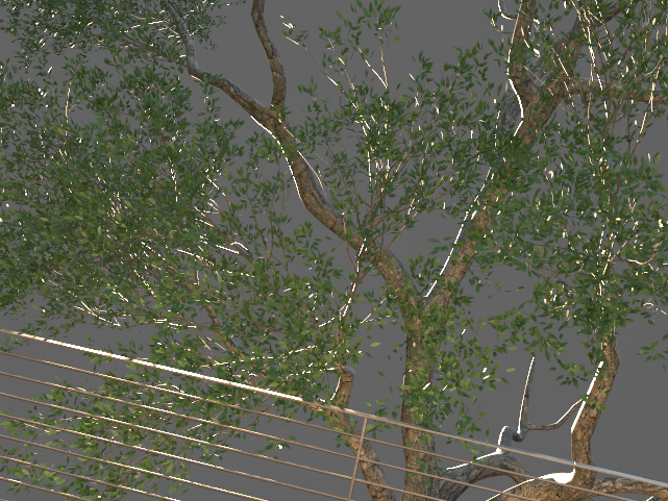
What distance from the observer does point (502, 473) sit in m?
12.4

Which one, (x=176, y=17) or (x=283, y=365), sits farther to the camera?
(x=176, y=17)

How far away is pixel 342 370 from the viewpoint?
8.94 m

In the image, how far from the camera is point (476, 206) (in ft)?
19.2

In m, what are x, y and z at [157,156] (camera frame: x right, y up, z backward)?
(-1.39, 0.75, -7.34)

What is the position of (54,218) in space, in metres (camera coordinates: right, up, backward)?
(-2.31, 0.27, -7.78)

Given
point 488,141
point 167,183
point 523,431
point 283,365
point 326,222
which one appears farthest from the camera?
point 523,431

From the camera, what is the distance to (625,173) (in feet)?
18.6

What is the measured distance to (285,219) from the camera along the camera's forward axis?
7.88 metres

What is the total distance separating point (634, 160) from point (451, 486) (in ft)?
21.7

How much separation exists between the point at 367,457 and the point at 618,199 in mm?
4981

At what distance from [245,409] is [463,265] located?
8197 millimetres

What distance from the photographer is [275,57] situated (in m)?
10.7

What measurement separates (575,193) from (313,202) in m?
4.48

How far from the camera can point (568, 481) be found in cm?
923

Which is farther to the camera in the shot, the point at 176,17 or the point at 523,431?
the point at 523,431

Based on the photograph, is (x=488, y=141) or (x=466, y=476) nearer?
(x=488, y=141)

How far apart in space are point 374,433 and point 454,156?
7.03 ft

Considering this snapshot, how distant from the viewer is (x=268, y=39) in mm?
10638

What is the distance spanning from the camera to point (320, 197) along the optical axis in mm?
11480

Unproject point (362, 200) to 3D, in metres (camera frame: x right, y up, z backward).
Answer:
(0.21, 0.38, -6.98)

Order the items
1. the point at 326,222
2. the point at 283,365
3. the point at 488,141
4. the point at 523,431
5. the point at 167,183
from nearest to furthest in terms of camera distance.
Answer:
the point at 283,365, the point at 488,141, the point at 167,183, the point at 326,222, the point at 523,431

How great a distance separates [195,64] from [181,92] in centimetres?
206
